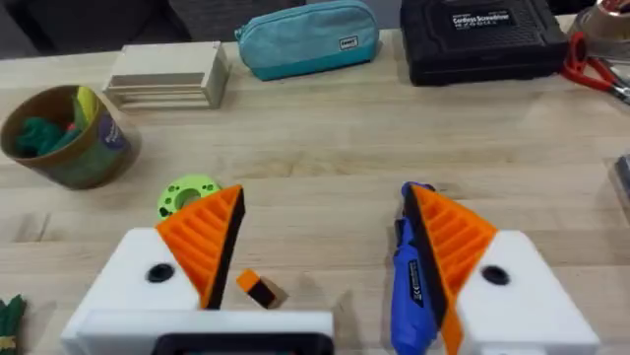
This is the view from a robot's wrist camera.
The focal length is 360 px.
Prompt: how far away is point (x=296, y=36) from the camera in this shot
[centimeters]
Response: 59.0 centimeters.

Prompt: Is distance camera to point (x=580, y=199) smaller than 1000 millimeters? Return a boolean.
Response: True

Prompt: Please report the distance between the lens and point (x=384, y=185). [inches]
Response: 19.8 inches.

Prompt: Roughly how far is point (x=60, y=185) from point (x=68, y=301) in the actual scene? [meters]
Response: 0.194 meters.

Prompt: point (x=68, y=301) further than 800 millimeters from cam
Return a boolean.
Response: False

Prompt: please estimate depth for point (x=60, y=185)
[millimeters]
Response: 565 millimeters.

